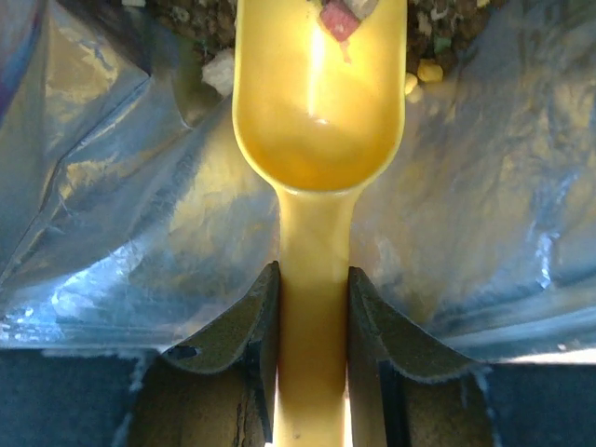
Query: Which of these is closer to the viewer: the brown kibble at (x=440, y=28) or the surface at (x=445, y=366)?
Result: Pretty sure it's the surface at (x=445, y=366).
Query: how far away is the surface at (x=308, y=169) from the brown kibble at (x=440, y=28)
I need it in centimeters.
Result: approx 11.0 centimeters
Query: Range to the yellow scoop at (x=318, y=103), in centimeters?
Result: Roughly 13.0 centimeters from the viewpoint.
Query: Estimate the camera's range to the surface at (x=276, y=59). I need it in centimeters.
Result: About 12.7 centimeters.
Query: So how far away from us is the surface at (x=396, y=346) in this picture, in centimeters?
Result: Looks like 7.8 centimeters.
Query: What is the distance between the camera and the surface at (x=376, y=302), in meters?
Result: Maybe 0.106 meters.
